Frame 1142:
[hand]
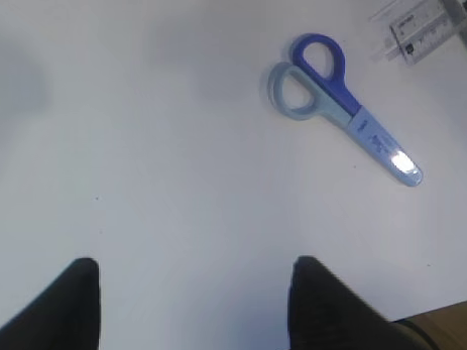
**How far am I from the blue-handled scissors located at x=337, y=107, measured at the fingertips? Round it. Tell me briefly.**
About 7 in.

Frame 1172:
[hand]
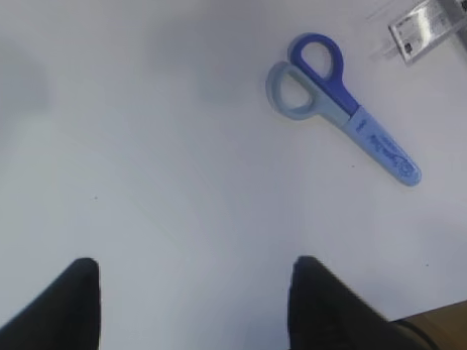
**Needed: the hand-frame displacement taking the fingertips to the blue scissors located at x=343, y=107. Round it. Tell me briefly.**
The blue scissors located at x=343, y=107 is 3 in right, 0 in up and 7 in forward.

